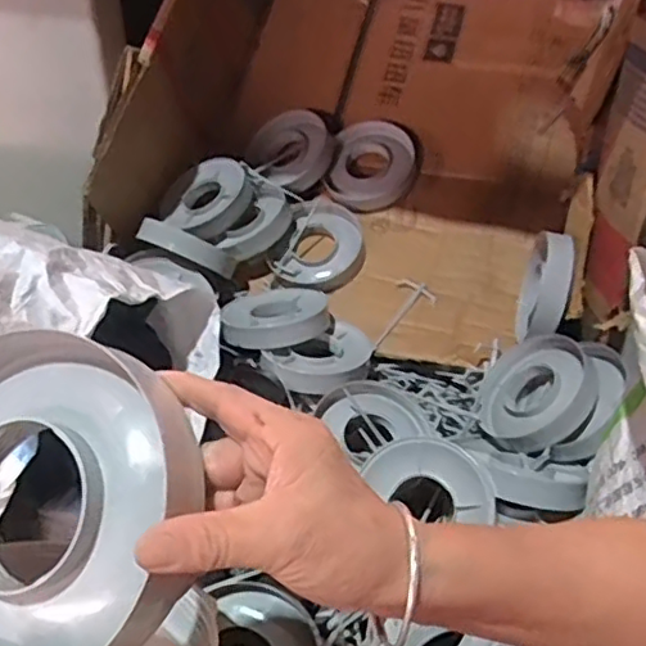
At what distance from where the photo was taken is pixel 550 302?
3.151ft

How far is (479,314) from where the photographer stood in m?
1.076

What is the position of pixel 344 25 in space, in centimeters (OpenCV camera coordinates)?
(4.4, -59.6, 145.0)

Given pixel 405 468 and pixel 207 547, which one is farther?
pixel 405 468

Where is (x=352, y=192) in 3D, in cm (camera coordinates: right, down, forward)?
(4.9, -21.9, 120.4)

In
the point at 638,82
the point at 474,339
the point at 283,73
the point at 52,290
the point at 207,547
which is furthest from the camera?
the point at 283,73

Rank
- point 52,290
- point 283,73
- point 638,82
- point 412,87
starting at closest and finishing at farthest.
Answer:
point 52,290
point 638,82
point 412,87
point 283,73

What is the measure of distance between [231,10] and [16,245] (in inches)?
31.56

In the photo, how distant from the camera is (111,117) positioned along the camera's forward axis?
1.069m

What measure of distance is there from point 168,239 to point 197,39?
529 mm

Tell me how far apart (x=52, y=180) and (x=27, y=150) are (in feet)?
0.229

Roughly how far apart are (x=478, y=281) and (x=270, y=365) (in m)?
0.359

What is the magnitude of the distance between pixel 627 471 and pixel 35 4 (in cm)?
107.4

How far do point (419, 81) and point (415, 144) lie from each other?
12.3cm

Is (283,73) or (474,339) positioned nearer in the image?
(474,339)

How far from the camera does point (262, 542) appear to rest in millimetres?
281

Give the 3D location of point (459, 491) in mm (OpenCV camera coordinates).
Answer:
(149, 184, 783)

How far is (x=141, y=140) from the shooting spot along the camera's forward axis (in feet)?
3.569

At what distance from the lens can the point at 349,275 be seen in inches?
44.74

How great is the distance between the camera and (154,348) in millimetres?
883

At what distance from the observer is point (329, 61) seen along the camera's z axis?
1503 mm

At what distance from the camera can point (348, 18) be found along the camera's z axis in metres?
1.439

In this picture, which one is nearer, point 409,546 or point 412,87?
point 409,546
